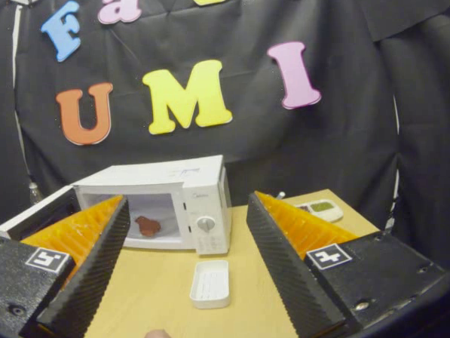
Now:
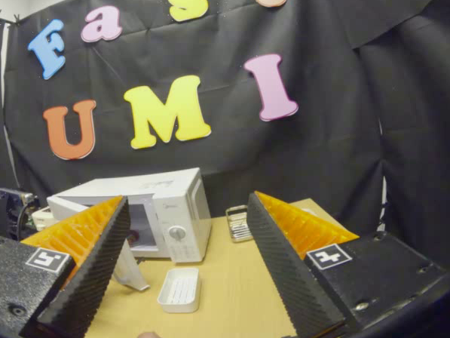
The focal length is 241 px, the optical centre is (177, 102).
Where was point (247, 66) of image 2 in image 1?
[270, 52]
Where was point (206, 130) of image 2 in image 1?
[228, 117]
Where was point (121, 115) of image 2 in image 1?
[139, 99]
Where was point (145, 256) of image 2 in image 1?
[167, 248]
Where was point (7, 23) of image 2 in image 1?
[19, 5]
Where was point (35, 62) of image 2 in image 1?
[49, 44]
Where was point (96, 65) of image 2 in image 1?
[113, 47]
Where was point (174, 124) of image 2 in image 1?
[194, 110]
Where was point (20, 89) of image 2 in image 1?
[32, 72]
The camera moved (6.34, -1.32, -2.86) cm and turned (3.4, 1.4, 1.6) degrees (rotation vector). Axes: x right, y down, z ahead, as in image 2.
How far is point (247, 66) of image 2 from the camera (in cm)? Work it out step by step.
Same point in image 1: (270, 52)
Lens distortion: too large to triangulate
Depth by eye ≈ 98.3 cm
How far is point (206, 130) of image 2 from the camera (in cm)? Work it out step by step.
Same point in image 1: (228, 117)
Lens distortion: small
With the camera's turn undone = (228, 117) rotated by (-3.4, -1.4, -1.6) degrees = (223, 130)
Disparity in x = 223 − 206 = 17 px
Pixels from centre = 223 − 177 = 46 px
Depth = (focal length × move right − pixels from centre × move ahead) / disparity = (241 × 6.34 − 46 × (-2.86)) / 17 = (1527.94 − (-131.56)) / 17 = 1659.5 / 17 = 97.6 cm
